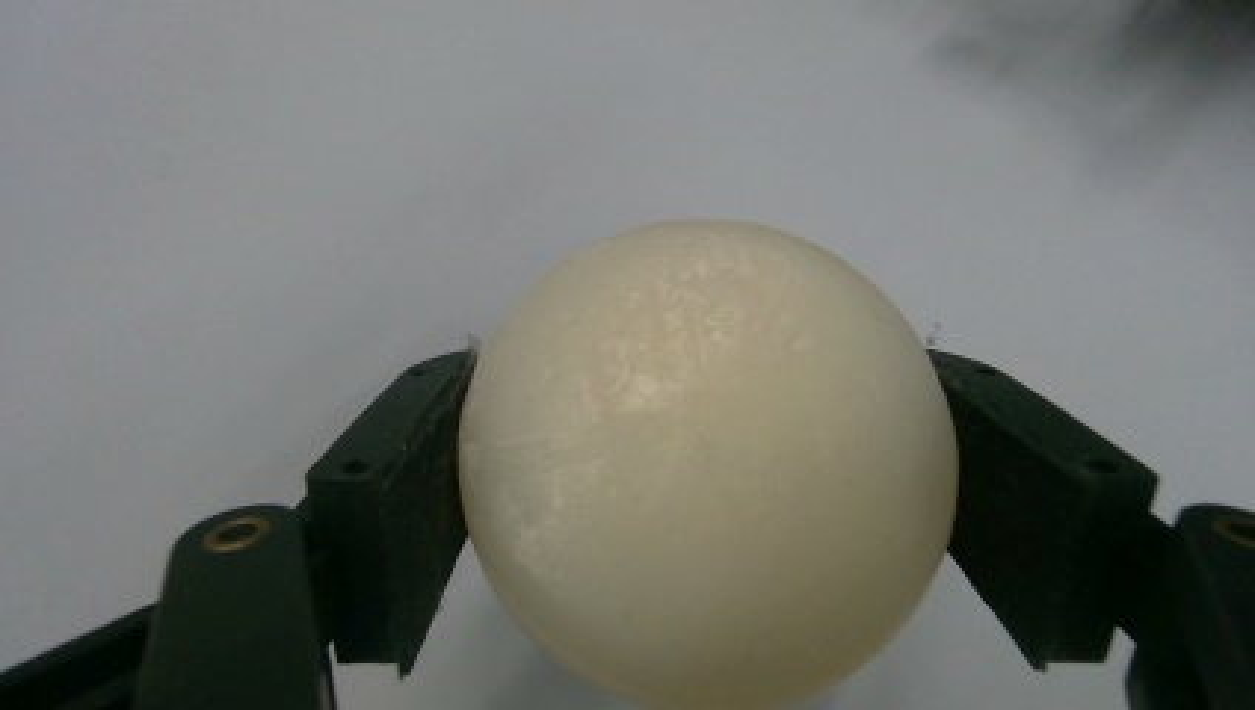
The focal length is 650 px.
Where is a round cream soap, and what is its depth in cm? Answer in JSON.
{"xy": [708, 460], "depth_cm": 7.0}
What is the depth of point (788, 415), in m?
0.07
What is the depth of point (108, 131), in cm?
19.6
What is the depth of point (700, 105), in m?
0.20
